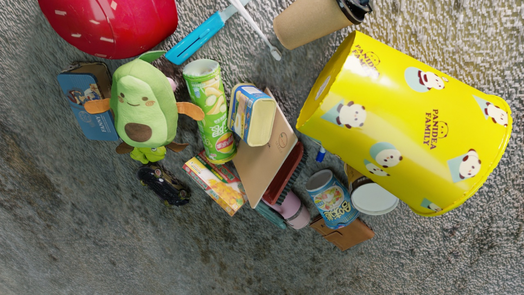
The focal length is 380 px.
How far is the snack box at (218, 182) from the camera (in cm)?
84.9
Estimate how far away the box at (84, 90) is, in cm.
81.2
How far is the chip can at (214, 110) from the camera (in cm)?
76.3
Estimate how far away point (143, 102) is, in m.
0.673
